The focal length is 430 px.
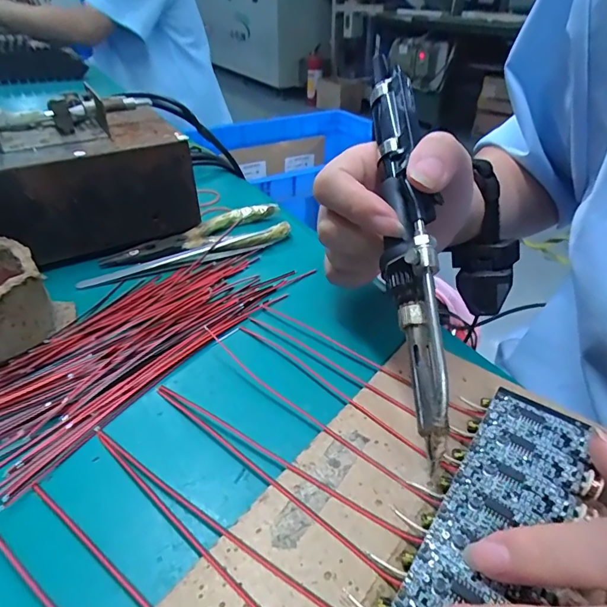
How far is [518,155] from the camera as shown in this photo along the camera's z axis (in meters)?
0.31

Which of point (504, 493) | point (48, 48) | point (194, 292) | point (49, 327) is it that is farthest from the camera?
point (48, 48)

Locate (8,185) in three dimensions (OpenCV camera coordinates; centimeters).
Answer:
(-16.9, -6.7, 24.5)

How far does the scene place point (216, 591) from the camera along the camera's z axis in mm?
133

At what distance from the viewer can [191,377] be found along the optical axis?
20.8 centimetres

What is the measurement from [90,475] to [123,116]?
9.67 inches

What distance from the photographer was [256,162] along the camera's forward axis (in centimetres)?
121.2

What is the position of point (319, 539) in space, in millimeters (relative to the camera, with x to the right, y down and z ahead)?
(6, 80, 145)

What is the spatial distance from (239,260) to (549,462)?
0.683 feet

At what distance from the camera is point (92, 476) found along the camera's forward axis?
0.550 ft

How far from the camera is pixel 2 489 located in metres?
0.16

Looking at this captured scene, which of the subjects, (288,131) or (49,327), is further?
(288,131)

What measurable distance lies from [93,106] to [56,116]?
0.02 metres

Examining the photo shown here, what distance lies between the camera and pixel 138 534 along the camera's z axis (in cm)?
15.0

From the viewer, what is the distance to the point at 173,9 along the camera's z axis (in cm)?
120.4

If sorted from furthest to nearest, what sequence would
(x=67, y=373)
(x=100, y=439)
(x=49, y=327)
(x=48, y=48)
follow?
(x=48, y=48)
(x=49, y=327)
(x=67, y=373)
(x=100, y=439)

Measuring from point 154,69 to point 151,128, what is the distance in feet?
3.59

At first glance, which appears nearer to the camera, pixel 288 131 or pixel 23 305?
pixel 23 305

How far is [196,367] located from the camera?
8.37 inches

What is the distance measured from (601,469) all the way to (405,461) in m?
0.07

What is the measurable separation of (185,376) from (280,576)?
0.335ft

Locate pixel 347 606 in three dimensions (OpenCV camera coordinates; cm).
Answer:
(1.3, 9.2, 12.9)
